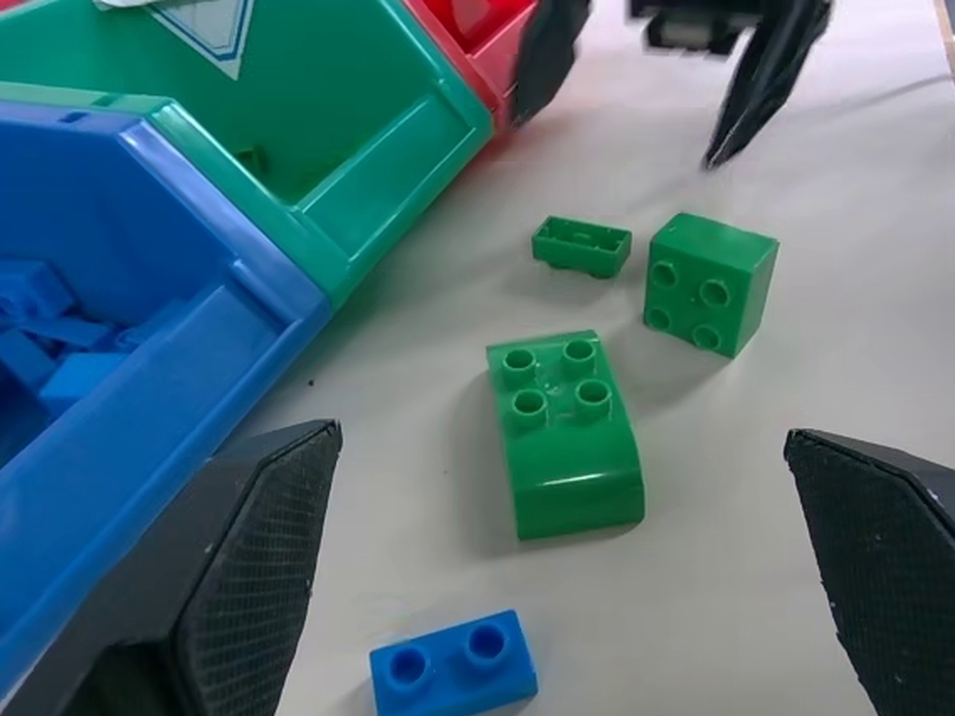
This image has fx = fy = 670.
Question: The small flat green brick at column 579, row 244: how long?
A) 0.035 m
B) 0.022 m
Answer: A)

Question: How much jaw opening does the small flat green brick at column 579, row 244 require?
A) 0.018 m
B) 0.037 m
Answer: A)

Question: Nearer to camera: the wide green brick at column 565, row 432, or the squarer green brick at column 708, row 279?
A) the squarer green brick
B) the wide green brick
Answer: B)

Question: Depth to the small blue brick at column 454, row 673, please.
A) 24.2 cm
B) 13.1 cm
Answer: B)

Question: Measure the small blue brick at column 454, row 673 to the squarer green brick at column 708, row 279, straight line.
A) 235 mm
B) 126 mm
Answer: B)

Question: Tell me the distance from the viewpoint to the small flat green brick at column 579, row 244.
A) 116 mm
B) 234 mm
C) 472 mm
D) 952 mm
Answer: B)

